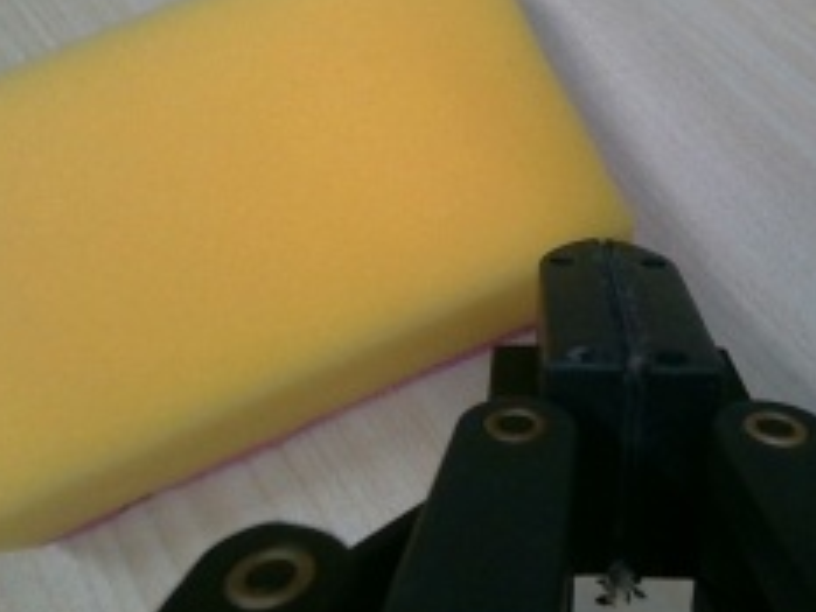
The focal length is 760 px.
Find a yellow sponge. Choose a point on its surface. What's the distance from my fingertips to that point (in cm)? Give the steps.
Where the fingertips would meet: pixel (583, 302), depth ≈ 11.2 cm
Yellow sponge: pixel (201, 225), depth ≈ 11.1 cm
Forward = object depth - fingertip depth = 11.1 - 11.2 = -0.1 cm
Right of the fingertips ≈ -5.6 cm
Down from the fingertips ≈ -1.1 cm
Distance = √(forward² + right² + down²) = √((-0.1)² + (-5.6)² + (-1.1)²) = 5.7 cm
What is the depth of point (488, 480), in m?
0.064
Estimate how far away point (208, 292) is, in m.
0.108
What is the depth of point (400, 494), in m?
0.126
